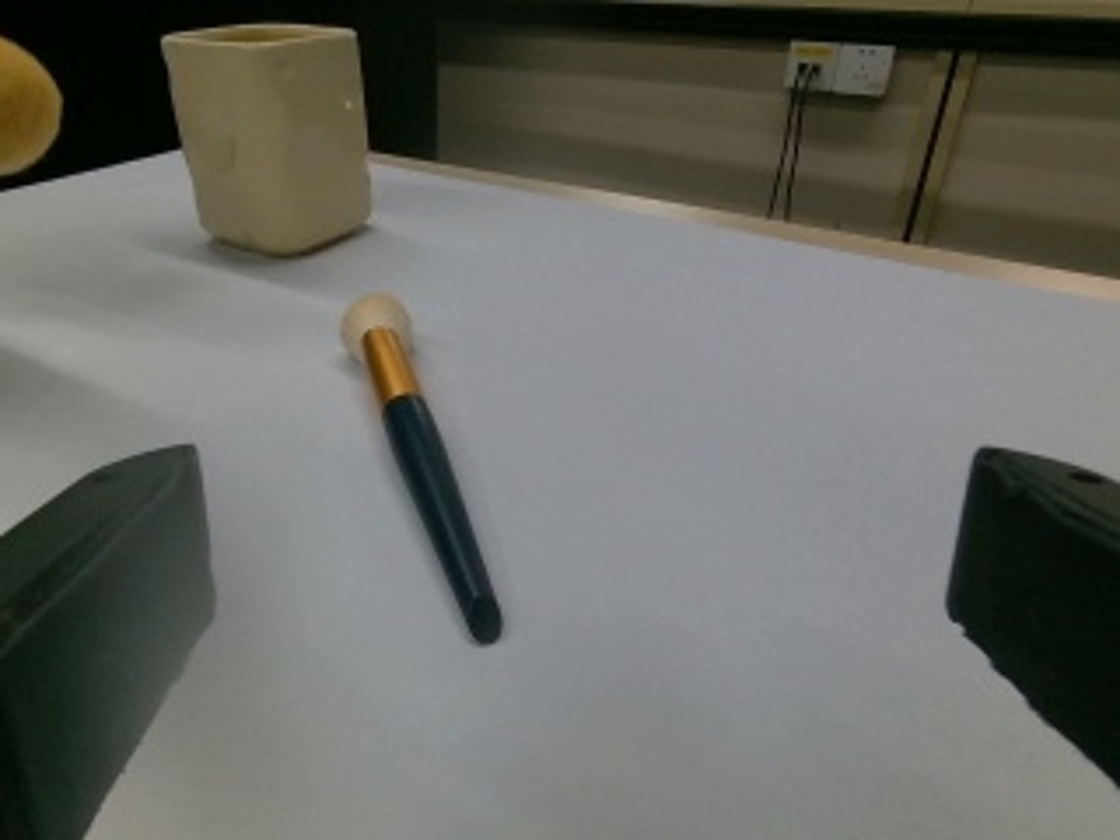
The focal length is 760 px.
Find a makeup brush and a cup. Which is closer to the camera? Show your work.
Makeup brush: pixel (372, 323), depth ≈ 29.5 cm
Cup: pixel (267, 78), depth ≈ 36.6 cm
Depths: 29.5 < 36.6
Closer: makeup brush
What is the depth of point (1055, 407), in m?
0.278
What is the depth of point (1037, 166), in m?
1.251
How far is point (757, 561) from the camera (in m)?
0.212
